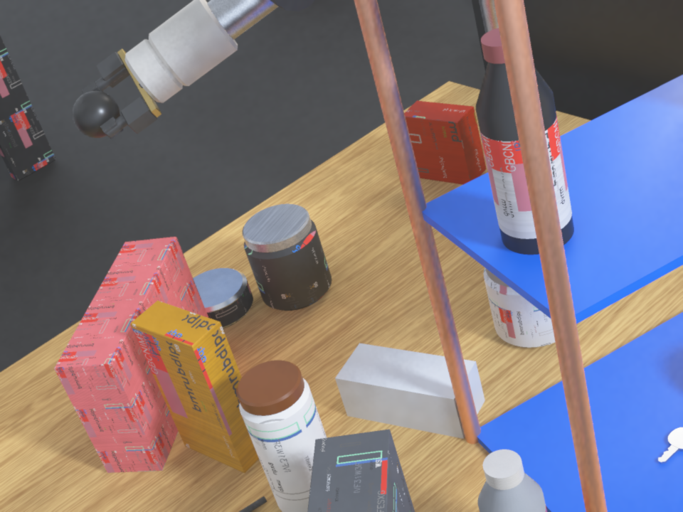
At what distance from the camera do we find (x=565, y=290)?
75.0 centimetres

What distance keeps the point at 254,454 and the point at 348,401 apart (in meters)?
0.108

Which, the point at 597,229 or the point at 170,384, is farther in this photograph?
the point at 170,384

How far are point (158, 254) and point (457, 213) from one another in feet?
1.375

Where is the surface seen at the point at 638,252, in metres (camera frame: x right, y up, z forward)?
(0.215, 0.002, 0.814)

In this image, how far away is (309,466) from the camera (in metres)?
1.012

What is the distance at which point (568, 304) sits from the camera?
0.757 metres

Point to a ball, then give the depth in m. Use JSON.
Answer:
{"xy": [94, 112], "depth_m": 1.011}

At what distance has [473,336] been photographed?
3.958ft

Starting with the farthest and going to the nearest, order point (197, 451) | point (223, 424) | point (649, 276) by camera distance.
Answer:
point (197, 451) > point (223, 424) > point (649, 276)

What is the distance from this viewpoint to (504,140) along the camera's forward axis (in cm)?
79.0

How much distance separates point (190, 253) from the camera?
1483mm

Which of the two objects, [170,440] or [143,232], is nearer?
[170,440]

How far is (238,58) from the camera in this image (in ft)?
11.691

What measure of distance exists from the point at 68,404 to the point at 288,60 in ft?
7.593

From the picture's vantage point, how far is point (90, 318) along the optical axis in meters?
1.144

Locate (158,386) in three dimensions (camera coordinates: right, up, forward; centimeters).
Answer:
(-18.3, -13.1, 112.7)

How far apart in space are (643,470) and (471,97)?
783 millimetres
